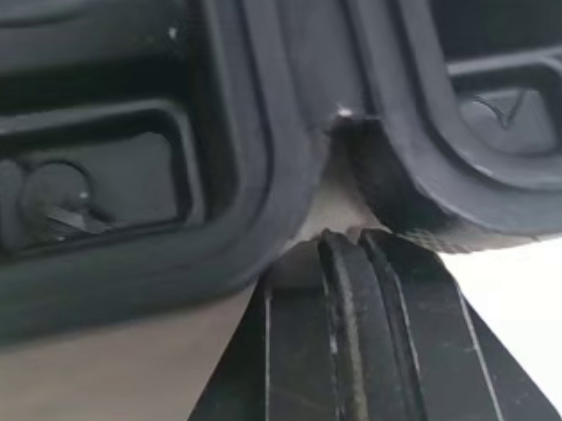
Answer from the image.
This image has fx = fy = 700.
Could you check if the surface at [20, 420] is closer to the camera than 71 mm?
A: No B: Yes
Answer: A
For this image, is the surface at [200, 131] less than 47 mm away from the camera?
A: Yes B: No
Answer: B
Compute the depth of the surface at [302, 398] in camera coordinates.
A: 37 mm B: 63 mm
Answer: B
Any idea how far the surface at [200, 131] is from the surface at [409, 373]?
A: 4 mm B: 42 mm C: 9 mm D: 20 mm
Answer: B
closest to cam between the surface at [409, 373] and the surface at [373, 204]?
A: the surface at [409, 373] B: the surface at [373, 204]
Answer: A
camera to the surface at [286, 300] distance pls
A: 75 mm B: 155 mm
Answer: A
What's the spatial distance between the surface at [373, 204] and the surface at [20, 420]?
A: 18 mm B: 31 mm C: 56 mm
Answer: C
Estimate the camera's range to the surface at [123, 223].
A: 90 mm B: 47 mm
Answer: A
